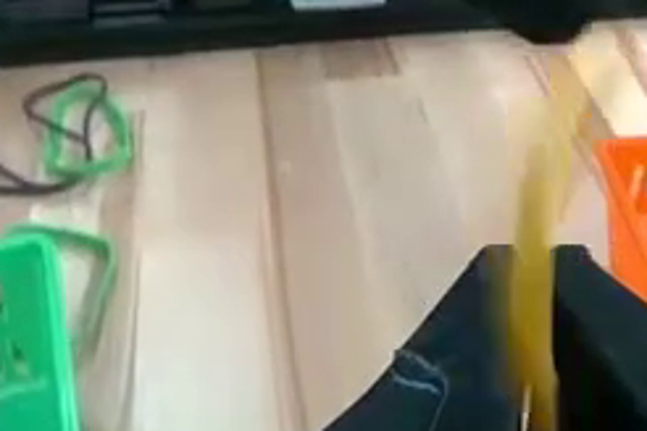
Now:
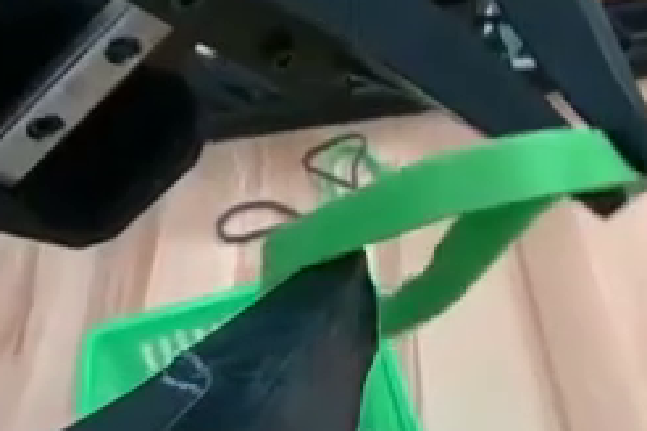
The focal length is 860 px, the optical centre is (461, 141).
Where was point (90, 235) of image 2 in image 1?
moved
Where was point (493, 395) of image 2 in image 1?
[220, 406]
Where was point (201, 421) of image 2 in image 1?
on the gripper
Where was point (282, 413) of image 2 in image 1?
on the gripper
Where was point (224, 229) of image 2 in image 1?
out of view
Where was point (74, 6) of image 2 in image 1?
moved
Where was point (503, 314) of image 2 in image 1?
[247, 302]
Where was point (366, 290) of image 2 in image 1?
on the gripper
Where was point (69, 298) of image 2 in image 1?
out of view
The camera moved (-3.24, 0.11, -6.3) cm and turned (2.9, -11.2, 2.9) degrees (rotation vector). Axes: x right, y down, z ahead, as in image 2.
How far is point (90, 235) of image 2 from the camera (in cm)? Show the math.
Same point in image 1: it moved, so can't triangulate
Depth by eye ≈ 16.8 cm
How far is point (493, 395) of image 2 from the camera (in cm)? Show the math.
Same point in image 1: (220, 406)
Lens distortion: small
With the camera's turn undone = (220, 406) rotated by (-2.9, 11.2, -2.9) degrees = (406, 452)
Disparity in x = 406 - 493 = -87 px
Pixels from centre = 406 - 461 = -55 px
Depth = (focal length × move right - pixels from centre × move ahead) / disparity = (860 × (-3.24) - (-55) × (-6.3)) / (-87) = (-2786.4 - 346.5) / (-87) = -3132.9 / (-87) = 36.0 cm
